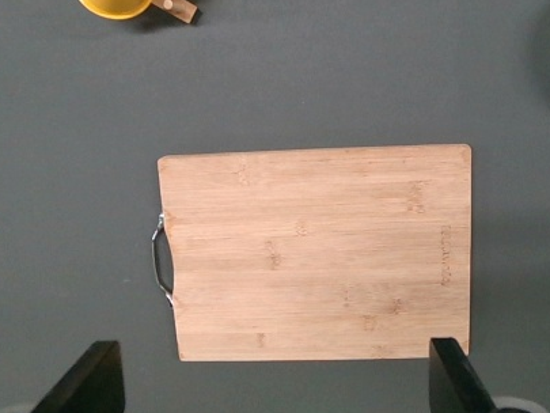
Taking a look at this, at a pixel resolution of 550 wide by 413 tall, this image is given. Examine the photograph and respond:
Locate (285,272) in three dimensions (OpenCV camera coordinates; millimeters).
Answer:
(13, 72, 586)

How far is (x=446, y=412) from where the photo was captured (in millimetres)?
133

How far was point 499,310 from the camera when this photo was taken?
1.893ft

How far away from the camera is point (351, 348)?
599mm

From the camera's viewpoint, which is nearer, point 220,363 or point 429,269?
point 429,269

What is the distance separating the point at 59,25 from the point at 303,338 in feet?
1.412

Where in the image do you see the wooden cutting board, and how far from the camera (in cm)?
(314, 252), 57.5 cm

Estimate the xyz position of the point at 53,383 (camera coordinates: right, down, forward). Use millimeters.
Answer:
(-266, 213, 666)

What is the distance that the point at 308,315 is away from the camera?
595 mm

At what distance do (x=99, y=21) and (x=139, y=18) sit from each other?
0.140ft

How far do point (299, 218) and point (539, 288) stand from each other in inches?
10.88

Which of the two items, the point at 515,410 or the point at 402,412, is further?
the point at 402,412

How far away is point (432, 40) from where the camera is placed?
0.515 meters

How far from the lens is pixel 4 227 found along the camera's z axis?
622mm

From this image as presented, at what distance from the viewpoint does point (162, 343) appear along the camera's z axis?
635 millimetres

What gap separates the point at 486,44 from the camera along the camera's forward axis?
510 millimetres

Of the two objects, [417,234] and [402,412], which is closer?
[417,234]

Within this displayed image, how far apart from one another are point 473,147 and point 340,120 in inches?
5.62
